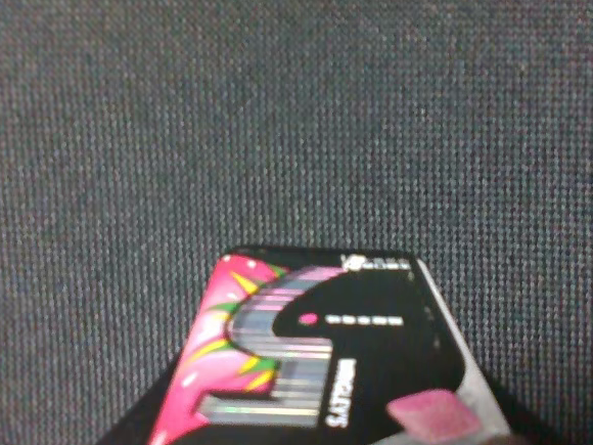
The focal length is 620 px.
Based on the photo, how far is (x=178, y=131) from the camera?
6.06 inches

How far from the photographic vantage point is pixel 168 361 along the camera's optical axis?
6.24 inches

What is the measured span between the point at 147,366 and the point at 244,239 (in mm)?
41

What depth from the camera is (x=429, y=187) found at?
0.498 ft

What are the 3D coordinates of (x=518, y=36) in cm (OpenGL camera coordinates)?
(5.2, 4.4, -14.8)

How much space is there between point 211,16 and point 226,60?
0.011 meters

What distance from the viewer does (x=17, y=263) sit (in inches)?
6.23

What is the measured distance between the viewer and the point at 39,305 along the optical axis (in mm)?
159

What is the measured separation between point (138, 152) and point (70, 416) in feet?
0.229

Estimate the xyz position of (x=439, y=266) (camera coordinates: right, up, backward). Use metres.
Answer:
(0.035, -0.011, -0.153)

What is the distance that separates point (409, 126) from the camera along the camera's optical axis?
5.95 inches

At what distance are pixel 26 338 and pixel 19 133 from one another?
51 millimetres

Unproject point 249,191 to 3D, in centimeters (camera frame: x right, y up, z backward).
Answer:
(-1.2, 0.8, -15.4)

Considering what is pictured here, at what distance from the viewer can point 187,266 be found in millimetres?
156

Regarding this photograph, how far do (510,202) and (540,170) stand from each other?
0.010 meters

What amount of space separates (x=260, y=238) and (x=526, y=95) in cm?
7.2

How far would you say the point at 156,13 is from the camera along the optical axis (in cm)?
15.2

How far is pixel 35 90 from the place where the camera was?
0.508 ft
